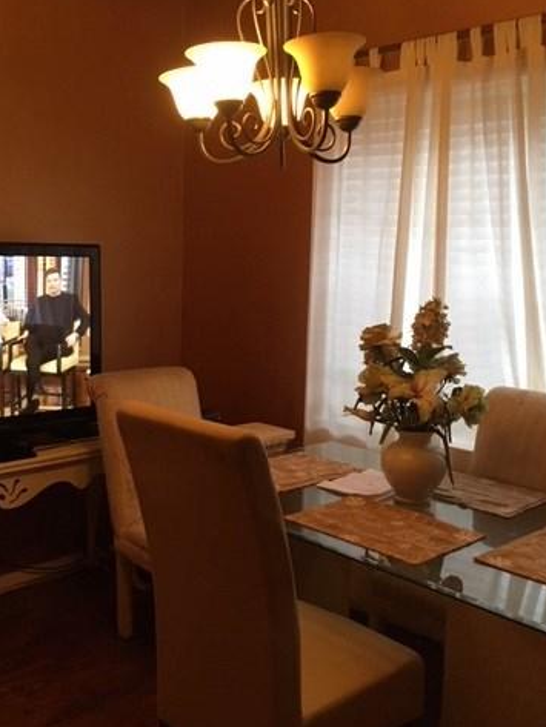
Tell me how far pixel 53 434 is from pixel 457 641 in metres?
1.77

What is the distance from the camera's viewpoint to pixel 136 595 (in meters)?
3.11

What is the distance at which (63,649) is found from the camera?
112 inches

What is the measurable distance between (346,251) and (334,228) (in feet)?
0.36

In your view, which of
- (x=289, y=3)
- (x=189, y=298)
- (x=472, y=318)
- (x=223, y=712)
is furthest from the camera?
(x=189, y=298)

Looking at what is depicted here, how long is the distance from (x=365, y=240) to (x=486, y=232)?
1.64 feet

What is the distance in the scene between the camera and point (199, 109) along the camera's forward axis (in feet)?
6.77

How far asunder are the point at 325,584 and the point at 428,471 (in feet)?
1.86

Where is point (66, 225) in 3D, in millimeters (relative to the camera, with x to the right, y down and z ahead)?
(-851, -571, 3435)

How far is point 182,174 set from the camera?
386cm

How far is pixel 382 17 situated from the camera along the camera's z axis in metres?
3.07

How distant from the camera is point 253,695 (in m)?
1.69

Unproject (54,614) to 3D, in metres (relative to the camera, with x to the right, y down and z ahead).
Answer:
(-0.82, 0.94, 3.10)

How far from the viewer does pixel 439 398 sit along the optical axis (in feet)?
7.32

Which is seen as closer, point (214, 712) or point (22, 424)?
point (214, 712)

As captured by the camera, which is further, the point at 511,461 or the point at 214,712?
the point at 511,461

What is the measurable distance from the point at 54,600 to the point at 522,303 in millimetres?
2056

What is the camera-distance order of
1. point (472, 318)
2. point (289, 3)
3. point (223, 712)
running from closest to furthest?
point (223, 712) < point (289, 3) < point (472, 318)

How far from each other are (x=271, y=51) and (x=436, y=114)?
882 millimetres

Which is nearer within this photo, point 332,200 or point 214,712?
point 214,712

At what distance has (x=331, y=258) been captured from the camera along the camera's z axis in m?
3.28

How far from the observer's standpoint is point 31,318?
309 cm

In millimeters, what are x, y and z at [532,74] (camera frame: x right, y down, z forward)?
(806, -898, 2643)
